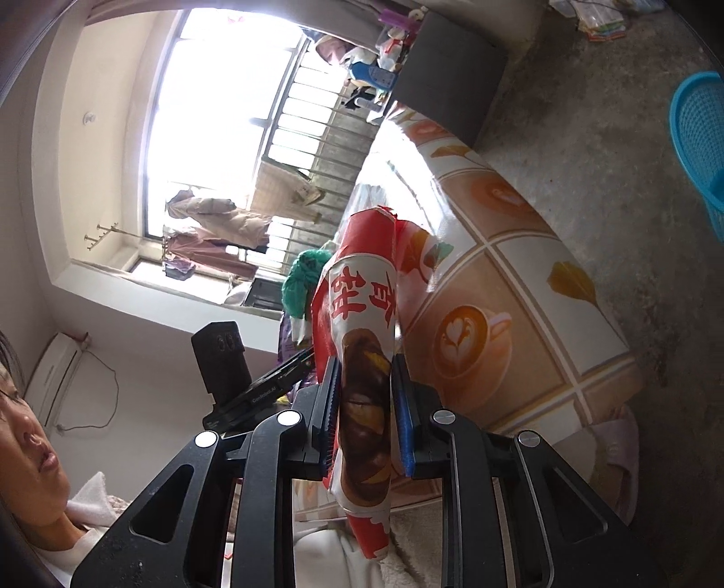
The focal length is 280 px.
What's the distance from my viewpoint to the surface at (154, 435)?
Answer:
143.9 centimeters
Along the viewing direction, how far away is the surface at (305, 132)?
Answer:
205.1 centimeters
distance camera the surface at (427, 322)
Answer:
18.1 centimeters
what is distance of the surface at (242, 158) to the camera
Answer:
216.2 centimeters
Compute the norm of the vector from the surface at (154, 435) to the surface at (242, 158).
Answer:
250.8 centimeters
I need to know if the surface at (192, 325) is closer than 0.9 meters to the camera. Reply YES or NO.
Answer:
NO
